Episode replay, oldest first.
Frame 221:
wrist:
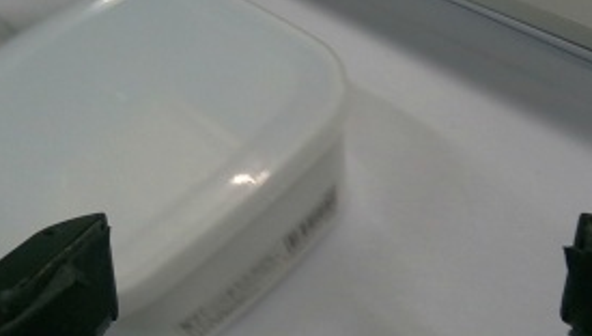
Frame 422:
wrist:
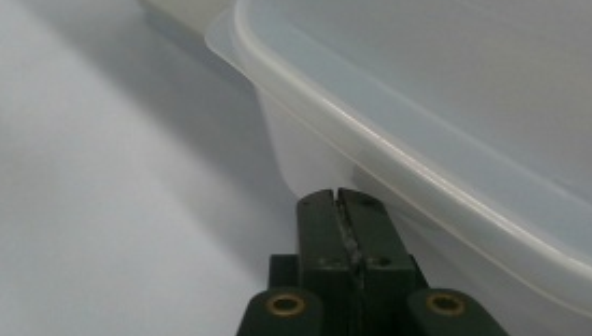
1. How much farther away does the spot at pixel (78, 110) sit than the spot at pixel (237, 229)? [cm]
about 5.2 centimetres
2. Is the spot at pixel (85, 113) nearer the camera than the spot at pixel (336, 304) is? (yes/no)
no
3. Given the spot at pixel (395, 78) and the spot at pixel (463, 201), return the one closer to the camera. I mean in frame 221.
the spot at pixel (463, 201)
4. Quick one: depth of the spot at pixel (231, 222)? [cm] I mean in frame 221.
about 18.6 centimetres
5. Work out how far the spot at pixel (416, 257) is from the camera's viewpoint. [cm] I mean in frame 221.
about 17.4 centimetres
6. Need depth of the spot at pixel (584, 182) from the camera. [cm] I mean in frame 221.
about 18.1 centimetres
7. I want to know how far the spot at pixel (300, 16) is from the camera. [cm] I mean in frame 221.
about 27.1 centimetres
